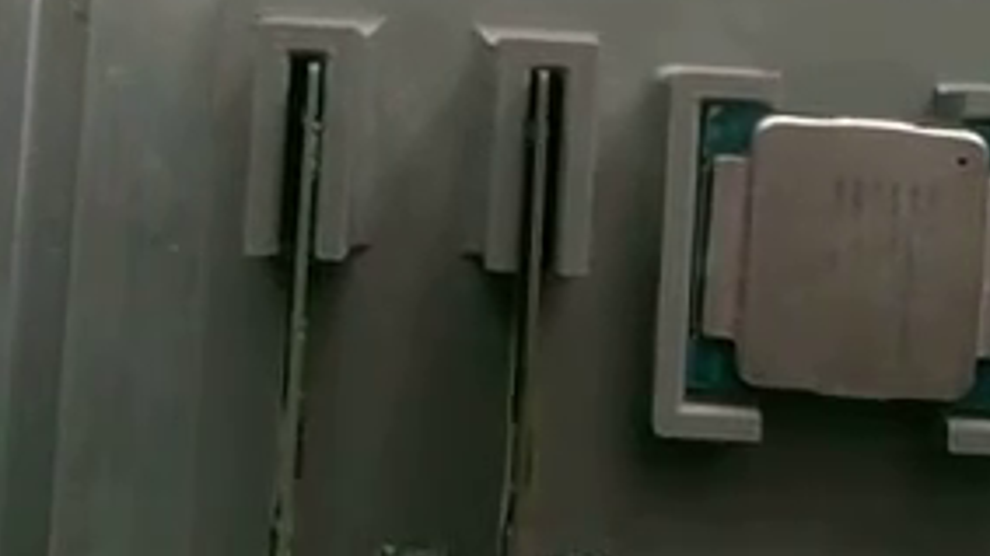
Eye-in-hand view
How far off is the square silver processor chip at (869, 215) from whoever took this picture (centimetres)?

21.5 centimeters

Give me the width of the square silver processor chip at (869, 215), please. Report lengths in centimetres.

3.8 centimeters

